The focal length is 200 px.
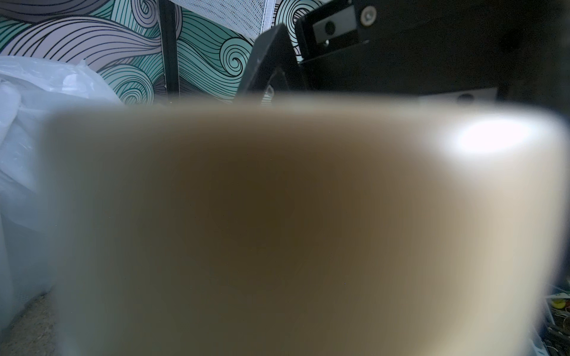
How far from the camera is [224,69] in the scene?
0.65 metres

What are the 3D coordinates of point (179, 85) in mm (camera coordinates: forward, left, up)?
(718, 366, 325)

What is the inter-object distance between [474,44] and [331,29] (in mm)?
63

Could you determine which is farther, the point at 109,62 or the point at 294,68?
the point at 109,62

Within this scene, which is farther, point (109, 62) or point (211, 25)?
point (211, 25)

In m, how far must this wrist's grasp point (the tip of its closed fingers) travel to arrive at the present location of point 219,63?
0.71

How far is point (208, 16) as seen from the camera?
1.645 ft

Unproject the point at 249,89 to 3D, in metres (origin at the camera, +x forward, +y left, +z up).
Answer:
(0.085, 0.014, 0.037)

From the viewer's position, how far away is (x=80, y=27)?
16.45 inches

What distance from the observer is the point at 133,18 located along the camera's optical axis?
1.676 ft

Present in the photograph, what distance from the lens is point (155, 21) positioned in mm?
569

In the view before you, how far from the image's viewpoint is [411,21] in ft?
0.28

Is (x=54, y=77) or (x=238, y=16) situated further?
(x=238, y=16)

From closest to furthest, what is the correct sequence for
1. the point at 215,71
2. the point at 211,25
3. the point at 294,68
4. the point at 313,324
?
the point at 313,324
the point at 294,68
the point at 211,25
the point at 215,71

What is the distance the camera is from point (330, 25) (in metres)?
0.11

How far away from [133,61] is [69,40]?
0.505 feet

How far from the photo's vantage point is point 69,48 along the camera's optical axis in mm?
416

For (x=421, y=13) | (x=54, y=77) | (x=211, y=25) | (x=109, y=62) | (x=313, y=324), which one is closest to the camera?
(x=313, y=324)

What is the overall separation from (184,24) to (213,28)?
9.4 cm

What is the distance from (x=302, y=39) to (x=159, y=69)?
72.2cm

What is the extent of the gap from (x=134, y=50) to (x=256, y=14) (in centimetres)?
35.5

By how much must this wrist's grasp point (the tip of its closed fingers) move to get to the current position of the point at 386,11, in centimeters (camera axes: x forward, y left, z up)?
(-0.7, -4.6, 12.1)

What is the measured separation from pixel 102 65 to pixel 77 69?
42.0 centimetres

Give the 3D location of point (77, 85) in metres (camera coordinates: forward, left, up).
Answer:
(0.183, 0.187, 0.083)

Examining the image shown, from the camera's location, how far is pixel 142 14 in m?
0.53

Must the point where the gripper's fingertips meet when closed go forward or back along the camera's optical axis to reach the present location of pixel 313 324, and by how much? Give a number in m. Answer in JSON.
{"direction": "back", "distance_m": 0.047}

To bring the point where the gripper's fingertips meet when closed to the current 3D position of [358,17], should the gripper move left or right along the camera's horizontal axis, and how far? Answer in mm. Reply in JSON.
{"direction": "right", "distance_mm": 37}
